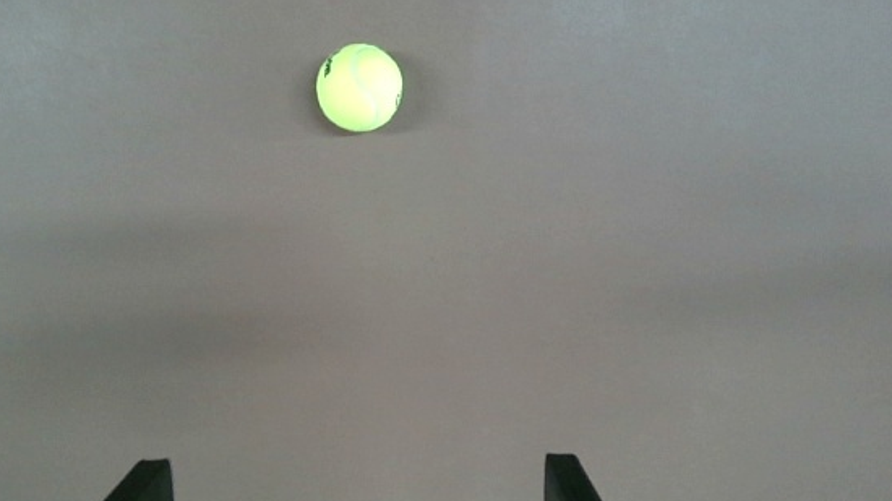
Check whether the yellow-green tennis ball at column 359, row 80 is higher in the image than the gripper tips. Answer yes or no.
Yes.
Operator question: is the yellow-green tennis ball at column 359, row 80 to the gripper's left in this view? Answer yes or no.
yes
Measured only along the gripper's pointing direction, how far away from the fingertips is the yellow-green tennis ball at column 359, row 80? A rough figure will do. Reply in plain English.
Along where the gripper points, the separation between its tips and the yellow-green tennis ball at column 359, row 80 is 0.32 meters.
